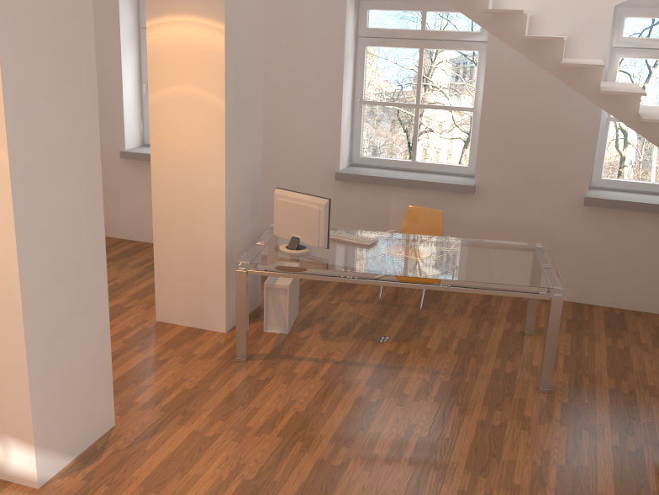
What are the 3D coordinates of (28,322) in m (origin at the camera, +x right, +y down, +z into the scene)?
(-1.48, 0.37, 3.63)

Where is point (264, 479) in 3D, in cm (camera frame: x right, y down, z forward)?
(-35, 126, 402)

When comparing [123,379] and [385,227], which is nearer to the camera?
[123,379]

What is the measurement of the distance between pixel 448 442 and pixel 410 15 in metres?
5.76

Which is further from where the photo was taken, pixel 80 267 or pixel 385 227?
pixel 385 227

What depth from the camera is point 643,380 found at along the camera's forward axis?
5387 millimetres

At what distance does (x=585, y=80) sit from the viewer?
18.9 ft

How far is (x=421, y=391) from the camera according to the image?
5088 millimetres

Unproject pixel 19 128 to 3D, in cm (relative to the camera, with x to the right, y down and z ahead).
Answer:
(-142, -55, 341)

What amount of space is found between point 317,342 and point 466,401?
52.5 inches

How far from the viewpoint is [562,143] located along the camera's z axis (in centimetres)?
656

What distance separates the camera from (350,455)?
4.28 metres

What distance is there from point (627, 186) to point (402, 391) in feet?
10.5

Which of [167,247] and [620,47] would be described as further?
[620,47]

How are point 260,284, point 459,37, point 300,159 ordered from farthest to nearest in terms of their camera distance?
point 300,159, point 459,37, point 260,284

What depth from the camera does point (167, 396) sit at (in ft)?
15.9

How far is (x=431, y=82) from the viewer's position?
348 inches

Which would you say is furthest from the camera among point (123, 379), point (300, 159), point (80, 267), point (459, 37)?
point (300, 159)

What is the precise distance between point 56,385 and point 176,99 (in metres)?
2.44

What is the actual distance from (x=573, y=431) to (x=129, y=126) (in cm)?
553

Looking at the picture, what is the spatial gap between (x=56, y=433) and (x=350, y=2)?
4711 millimetres

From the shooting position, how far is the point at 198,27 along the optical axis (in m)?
5.29

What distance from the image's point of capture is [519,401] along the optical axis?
5006 mm
